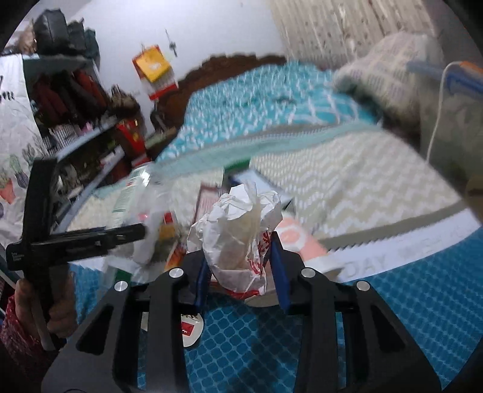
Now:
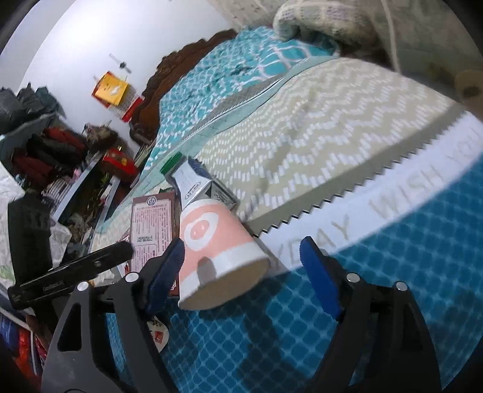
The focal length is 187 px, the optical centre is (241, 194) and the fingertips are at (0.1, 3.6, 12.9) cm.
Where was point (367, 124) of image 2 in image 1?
[401, 197]
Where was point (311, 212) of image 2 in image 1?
[361, 246]
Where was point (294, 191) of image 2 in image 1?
[348, 228]
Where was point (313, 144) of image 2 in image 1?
[363, 198]
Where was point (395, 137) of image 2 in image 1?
[418, 212]
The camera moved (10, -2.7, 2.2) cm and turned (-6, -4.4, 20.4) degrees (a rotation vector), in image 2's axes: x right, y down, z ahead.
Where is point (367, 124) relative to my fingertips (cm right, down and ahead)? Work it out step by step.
Match in image 1: (401, 197)
Lens distortion: too large to triangulate
Depth: about 15.0 cm
Right of the camera: about 13.0 cm
Down from the camera: about -7.3 cm
Offset = (right, down, depth) - fingertips = (13.0, -7.3, 15.0) - (0.1, 3.6, 12.9) = (12.9, -10.9, 2.1) cm
Between the fingers? no
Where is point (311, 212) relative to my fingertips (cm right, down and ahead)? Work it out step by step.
Match in image 1: (361, 246)
Lens distortion: too large to triangulate
Depth: about 14.2 cm
Right of the camera: about 5.7 cm
Down from the camera: about 1.4 cm
Offset = (right, down, depth) - fingertips = (5.7, 1.4, 14.2) - (0.1, 3.6, 12.9) = (5.6, -2.2, 1.3) cm
Between the fingers? no
